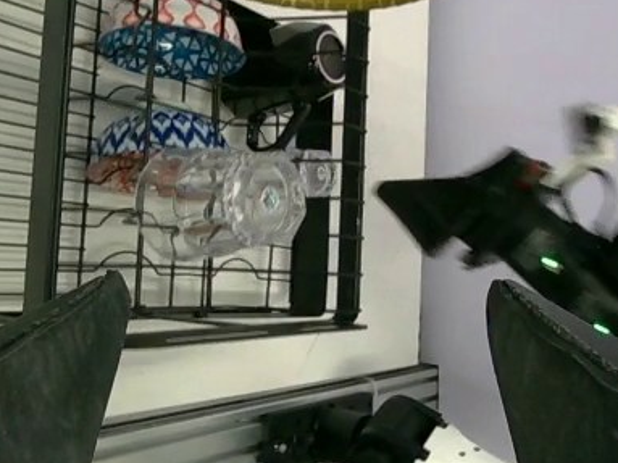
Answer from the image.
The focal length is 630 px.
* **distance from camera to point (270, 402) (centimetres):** 70.1
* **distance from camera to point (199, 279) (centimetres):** 62.3
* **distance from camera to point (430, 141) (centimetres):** 101.9
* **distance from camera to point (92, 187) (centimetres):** 52.7
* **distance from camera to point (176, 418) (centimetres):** 60.4
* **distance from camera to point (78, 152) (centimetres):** 51.2
